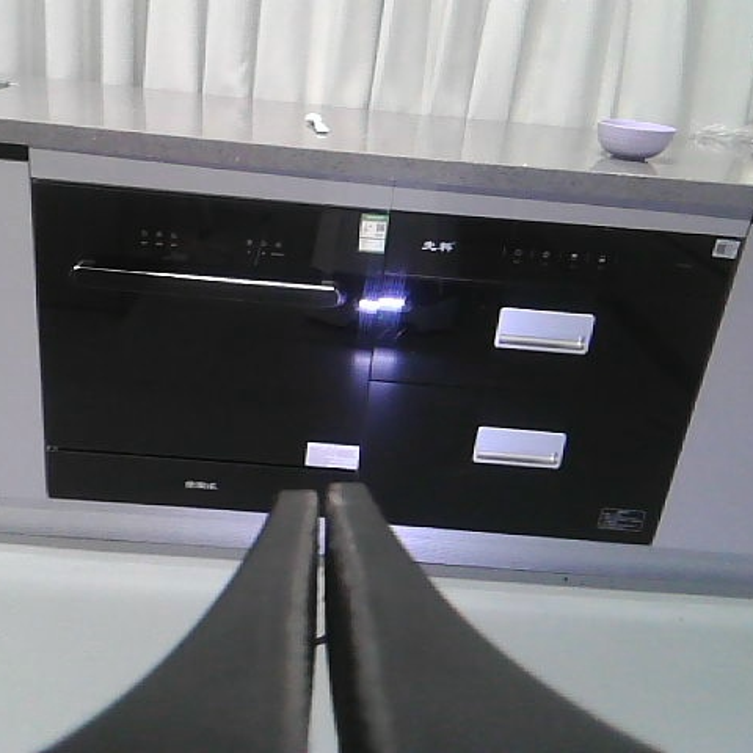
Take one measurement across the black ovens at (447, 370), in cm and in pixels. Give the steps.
True size ≈ 115.6 cm
Edge pixels: (42, 338), (695, 391)
Size in the image = √((695 − 42)² + (391 − 338)²) = 655 px
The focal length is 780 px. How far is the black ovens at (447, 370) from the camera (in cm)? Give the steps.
Depth = focal length × true size ÷ size in the image = 780 × 115.6 ÷ 655 = 137.7 cm
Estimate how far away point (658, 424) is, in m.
1.429
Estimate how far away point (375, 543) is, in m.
0.098
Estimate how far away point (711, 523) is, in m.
1.511
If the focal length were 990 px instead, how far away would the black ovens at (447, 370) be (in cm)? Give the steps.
Depth = focal length × true size ÷ size in the image = 990 × 115.6 ÷ 655 = 174.7 cm
